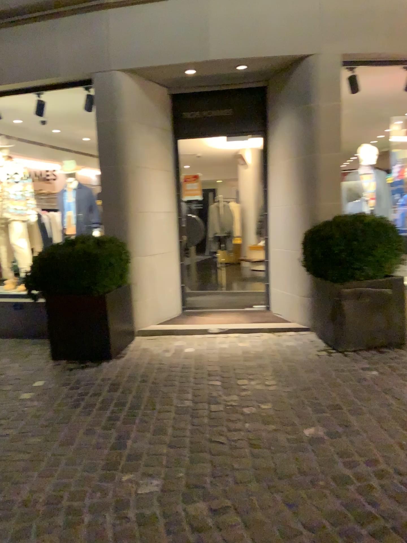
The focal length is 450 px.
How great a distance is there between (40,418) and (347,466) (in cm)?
190

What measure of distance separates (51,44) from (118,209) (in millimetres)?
1788

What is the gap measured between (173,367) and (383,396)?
1620 mm

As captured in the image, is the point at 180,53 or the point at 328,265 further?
the point at 180,53

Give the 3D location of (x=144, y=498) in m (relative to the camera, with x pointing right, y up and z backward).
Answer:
(-0.26, -1.05, -2.03)

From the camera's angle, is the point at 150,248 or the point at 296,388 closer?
the point at 296,388

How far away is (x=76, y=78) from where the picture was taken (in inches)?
179

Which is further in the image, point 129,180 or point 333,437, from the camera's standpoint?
point 129,180

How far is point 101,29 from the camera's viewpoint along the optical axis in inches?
172

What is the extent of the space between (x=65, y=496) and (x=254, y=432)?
3.43 feet

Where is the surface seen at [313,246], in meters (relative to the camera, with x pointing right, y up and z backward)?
(0.93, 0.16, -3.77)

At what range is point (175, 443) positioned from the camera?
2.48 m

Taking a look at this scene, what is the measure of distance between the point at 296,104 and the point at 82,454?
11.8 ft

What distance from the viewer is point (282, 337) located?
4.34 meters

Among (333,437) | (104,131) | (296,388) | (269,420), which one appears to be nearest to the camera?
(333,437)

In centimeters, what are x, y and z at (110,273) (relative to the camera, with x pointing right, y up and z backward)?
(-82, -7, -397)

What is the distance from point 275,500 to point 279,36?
153 inches

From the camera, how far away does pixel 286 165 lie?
4.57m

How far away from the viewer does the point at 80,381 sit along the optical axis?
3490 millimetres

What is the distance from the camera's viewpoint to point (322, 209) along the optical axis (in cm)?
437

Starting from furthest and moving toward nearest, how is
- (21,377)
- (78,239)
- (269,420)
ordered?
(78,239) → (21,377) → (269,420)

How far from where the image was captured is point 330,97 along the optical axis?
423cm

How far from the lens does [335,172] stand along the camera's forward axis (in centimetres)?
434
